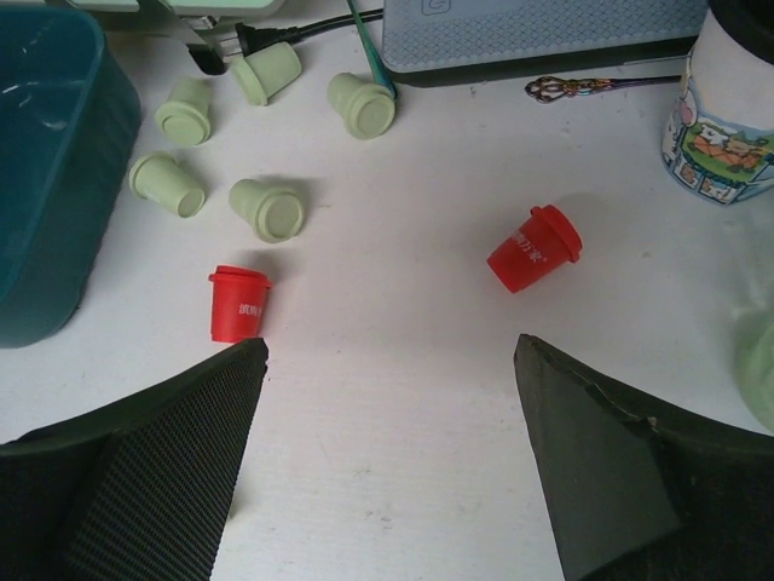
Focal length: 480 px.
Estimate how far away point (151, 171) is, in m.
0.309
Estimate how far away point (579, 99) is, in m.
0.296
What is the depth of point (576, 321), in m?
0.253
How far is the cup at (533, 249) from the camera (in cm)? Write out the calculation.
True size ≈ 4.4 cm
Edge pixels: (498, 277), (569, 223)
Apparent size = √((569 - 498)² + (277 - 223)²) = 89 px
Distance = focal length · true size / apparent size = 480 · 4.4 / 89 = 23.7 cm
